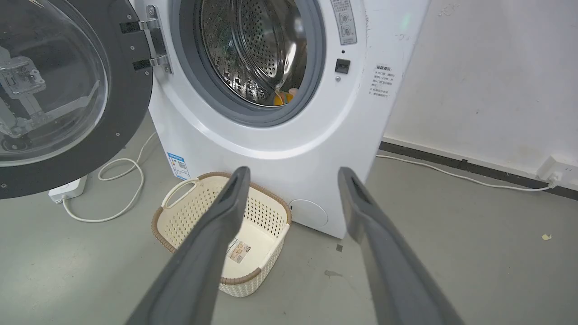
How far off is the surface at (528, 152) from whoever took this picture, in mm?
783
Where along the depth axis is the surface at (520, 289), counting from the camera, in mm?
554
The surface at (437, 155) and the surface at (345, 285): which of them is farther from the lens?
surface at (437, 155)
